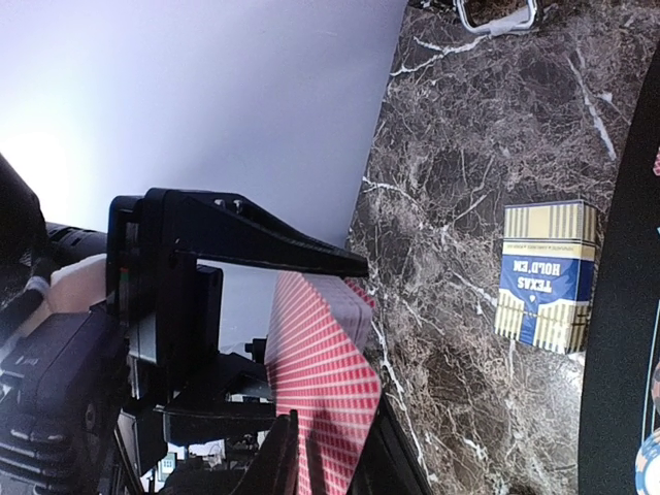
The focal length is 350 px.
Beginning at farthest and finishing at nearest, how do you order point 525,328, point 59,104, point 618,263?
point 59,104
point 525,328
point 618,263

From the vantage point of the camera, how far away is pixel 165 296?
127 mm

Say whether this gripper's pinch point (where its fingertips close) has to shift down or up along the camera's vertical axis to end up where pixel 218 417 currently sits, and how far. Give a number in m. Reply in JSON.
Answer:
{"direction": "down", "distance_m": 0.018}

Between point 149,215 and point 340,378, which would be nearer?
point 340,378

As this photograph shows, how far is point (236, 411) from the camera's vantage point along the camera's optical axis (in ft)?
0.446

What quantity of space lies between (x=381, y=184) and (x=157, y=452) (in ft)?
3.171

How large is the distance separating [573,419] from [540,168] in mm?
171

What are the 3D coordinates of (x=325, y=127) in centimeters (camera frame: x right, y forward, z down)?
(0.8, 52.5, -18.7)

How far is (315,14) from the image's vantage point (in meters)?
0.442

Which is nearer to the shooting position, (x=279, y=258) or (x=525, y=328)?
(x=279, y=258)

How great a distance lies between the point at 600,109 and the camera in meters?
0.162

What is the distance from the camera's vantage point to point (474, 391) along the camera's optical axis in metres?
0.256

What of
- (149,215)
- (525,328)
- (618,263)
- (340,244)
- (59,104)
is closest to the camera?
(149,215)

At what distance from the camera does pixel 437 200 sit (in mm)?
339

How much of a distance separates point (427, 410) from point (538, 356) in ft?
0.480

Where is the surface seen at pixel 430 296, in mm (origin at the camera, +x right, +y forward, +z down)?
(109, 335, 48)

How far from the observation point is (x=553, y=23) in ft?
0.621

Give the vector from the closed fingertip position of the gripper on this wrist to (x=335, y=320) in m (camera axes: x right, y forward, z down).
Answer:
(0.004, 0.001, -0.032)

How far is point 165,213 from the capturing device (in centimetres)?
11.6

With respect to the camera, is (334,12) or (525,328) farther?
(334,12)

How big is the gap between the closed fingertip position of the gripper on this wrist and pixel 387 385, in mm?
328

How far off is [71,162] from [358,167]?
47.0cm

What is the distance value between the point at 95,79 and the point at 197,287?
1.489 ft

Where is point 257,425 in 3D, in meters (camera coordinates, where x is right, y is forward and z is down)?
(-0.027, 0.136, 0.075)

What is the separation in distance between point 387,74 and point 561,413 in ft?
1.647

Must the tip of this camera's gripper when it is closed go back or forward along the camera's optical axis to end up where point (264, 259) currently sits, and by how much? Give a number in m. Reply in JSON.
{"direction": "forward", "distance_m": 0.032}

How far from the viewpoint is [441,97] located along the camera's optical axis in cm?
33.8
